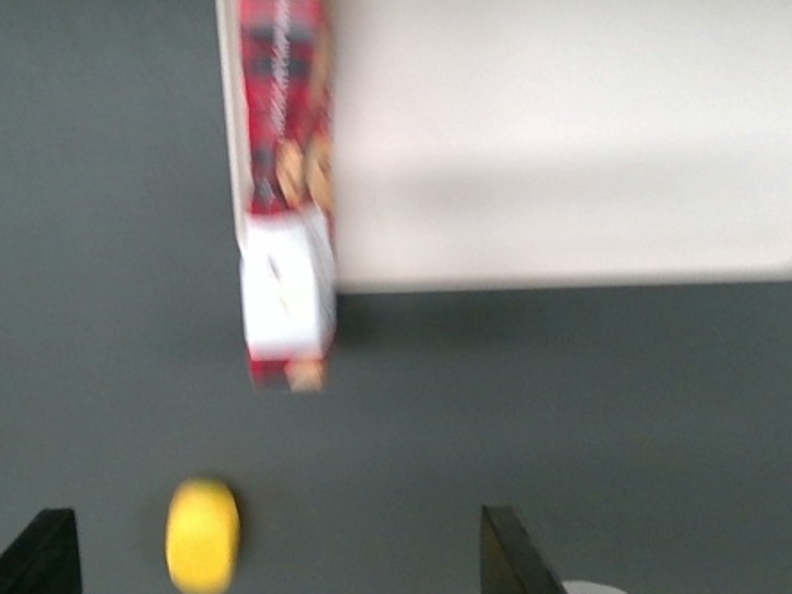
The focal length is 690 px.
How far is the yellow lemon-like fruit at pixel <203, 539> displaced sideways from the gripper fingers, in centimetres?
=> 7.2 cm left or so.
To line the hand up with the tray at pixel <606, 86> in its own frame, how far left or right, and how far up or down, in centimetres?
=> To line the gripper up with the tray at pixel <606, 86> in its own frame, it should move 18.5 cm right and 13.1 cm up.
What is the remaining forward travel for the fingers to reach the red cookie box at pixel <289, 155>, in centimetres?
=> The red cookie box at pixel <289, 155> is 22.7 cm ahead.
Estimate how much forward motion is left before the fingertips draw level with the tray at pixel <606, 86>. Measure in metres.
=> About 0.279 m, forward only.
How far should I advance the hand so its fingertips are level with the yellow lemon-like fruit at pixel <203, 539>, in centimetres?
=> Estimated 30.1 cm.
